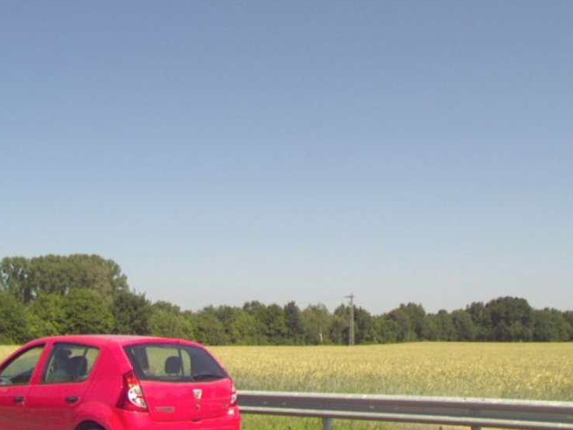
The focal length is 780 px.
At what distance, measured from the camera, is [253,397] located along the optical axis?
23.1 ft

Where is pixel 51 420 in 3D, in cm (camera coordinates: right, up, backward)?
(-236, -199, -759)

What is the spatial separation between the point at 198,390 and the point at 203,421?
10.9 inches

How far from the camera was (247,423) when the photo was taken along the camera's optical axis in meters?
6.91

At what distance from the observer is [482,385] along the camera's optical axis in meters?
18.1

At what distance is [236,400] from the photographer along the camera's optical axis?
22.6ft

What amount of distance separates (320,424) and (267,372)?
2.11 m

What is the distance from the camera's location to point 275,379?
7.59 metres

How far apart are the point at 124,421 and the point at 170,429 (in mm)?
592

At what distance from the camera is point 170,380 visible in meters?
6.82

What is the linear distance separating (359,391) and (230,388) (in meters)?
11.7

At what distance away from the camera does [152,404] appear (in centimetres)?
679

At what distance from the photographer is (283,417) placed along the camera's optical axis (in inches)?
291

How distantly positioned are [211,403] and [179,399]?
0.93ft

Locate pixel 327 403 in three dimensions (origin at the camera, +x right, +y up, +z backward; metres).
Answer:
(0.51, -2.24, -9.36)

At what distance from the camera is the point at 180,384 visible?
674cm

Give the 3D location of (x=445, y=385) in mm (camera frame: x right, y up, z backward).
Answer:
(3913, -4099, -19090)

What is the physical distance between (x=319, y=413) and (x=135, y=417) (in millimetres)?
3201
